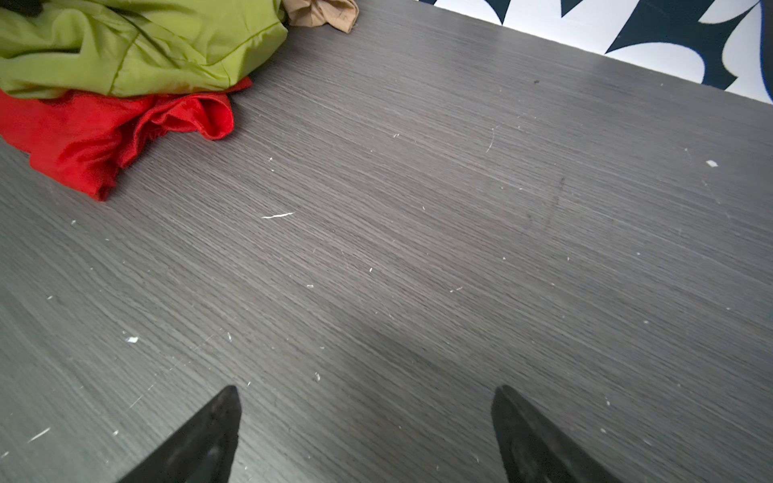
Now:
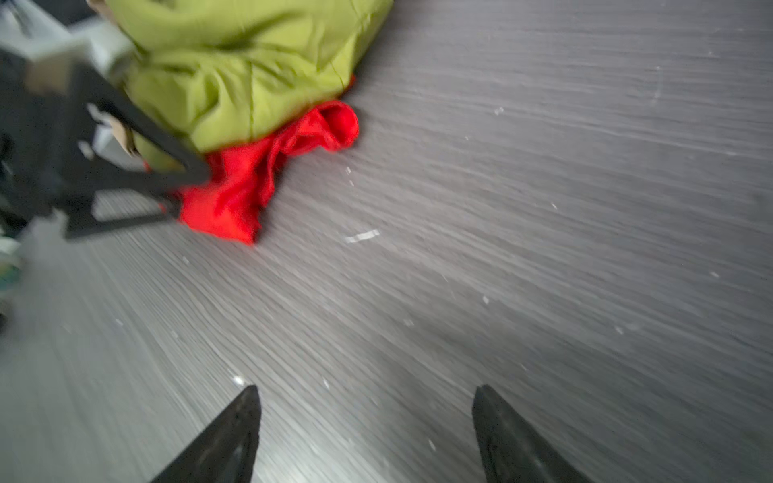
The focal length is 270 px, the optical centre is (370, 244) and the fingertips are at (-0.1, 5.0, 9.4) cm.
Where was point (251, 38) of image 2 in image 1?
[138, 11]
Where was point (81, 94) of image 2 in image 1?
out of view
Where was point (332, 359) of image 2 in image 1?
[238, 316]
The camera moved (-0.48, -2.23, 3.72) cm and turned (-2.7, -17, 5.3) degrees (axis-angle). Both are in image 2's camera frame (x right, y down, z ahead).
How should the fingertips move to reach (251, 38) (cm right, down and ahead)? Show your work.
Same point in image 1: (138, 11)
Lens distortion: small, but non-square pixels can throw off triangulation
Depth by eye ≈ 19.8 cm
Right of the camera ≈ -8.7 cm
Down from the camera ≈ -14.2 cm
Offset = (right, down, depth) − fingertips = (-8.7, -14.2, 19.8) − (-0.1, 5.0, 9.4) = (-8.6, -19.2, 10.4) cm
Would the fingertips close on that exact spot? no
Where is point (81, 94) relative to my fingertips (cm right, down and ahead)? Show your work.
Same point in image 1: out of view, so can't triangulate
Depth by eye ≈ 14.2 cm
Right of the camera ≈ -15.2 cm
Down from the camera ≈ -7.4 cm
Offset = (right, down, depth) − fingertips = (-15.2, -7.4, 14.2) − (-0.1, 5.0, 9.4) = (-15.1, -12.4, 4.8) cm
Would the fingertips close on that exact spot? no
